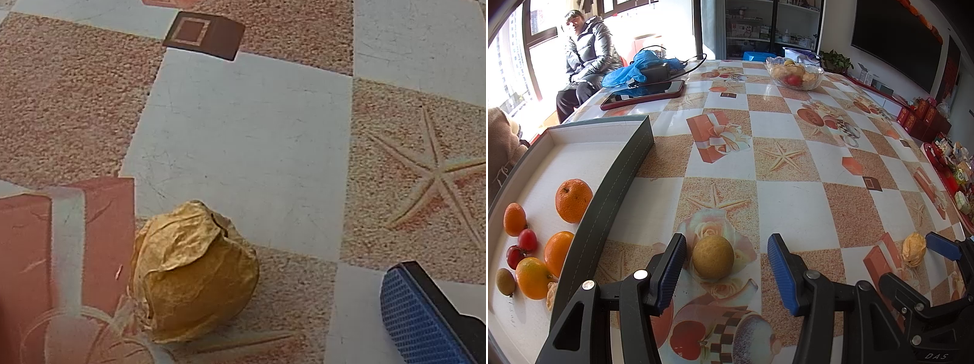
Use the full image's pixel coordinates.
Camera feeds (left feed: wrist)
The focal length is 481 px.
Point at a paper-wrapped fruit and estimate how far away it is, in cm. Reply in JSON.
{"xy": [193, 272], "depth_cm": 9.1}
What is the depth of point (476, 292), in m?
0.11
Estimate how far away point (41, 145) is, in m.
0.14
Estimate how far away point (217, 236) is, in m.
0.09
